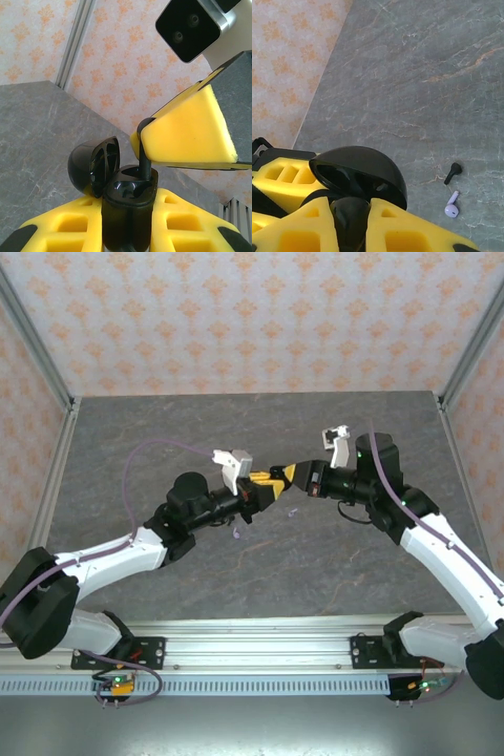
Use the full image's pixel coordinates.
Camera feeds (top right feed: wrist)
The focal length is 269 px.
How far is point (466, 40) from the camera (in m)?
0.427
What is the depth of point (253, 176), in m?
0.150
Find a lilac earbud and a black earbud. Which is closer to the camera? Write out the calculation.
Lilac earbud: pixel (452, 204), depth ~ 33.9 cm
Black earbud: pixel (352, 219), depth ~ 8.0 cm
Comparison: 8.0 < 33.9
Closer: black earbud
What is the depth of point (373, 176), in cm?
9.9
